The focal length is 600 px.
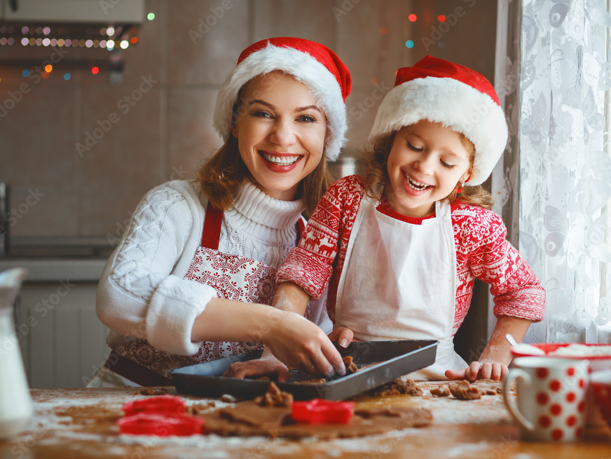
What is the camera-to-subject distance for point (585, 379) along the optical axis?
746 millimetres

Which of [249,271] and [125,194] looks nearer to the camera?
[249,271]

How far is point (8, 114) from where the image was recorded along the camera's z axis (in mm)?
2653

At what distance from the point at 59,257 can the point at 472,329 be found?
57.7 inches

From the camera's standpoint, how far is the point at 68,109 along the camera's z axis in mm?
2696

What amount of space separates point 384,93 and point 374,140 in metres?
1.64

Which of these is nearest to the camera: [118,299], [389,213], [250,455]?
[250,455]

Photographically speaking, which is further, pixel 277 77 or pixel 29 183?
pixel 29 183

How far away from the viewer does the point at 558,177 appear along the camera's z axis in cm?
137

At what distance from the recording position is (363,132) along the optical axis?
286 centimetres

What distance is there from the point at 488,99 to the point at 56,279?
1566 mm

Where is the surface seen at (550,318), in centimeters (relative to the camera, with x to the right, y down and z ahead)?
(57, 21, 140)

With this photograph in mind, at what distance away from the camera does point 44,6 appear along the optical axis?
223 cm

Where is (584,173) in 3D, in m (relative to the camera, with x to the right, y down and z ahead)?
(0.59, -0.12, 1.28)

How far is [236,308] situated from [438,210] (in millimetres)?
493

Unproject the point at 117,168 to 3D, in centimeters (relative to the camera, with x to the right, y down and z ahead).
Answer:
(-86, -28, 274)

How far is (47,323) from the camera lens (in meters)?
2.10

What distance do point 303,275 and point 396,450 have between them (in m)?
0.55

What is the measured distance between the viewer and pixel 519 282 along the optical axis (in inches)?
49.1

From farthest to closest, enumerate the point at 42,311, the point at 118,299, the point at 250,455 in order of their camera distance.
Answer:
the point at 42,311 > the point at 118,299 > the point at 250,455

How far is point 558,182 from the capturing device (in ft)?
4.49

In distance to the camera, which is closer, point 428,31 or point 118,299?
point 118,299

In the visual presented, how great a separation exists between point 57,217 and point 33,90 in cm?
58
